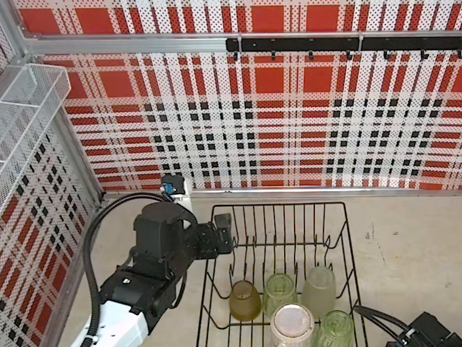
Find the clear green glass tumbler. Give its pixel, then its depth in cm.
(334, 338), 78.6 cm
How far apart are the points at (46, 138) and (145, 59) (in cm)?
32.6
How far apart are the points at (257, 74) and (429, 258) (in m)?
0.627
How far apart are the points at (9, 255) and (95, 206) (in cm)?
39.4
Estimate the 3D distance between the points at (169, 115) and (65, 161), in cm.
30.5
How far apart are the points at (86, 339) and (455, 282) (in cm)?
85.2
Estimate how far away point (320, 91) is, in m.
1.038
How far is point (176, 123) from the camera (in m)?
1.105
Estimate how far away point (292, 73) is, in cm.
99.8
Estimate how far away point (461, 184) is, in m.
1.259
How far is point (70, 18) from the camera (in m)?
0.888
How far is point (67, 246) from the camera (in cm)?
113.7
